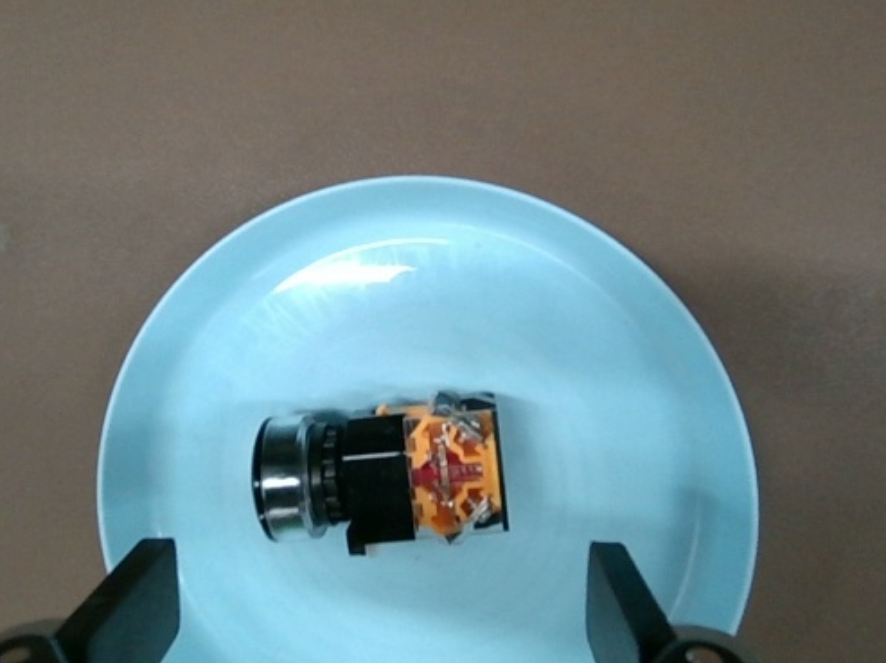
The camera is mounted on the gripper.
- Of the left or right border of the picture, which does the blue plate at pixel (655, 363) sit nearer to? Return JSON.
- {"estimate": "right"}
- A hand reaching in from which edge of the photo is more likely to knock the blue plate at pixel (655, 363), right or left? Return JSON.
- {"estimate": "right"}
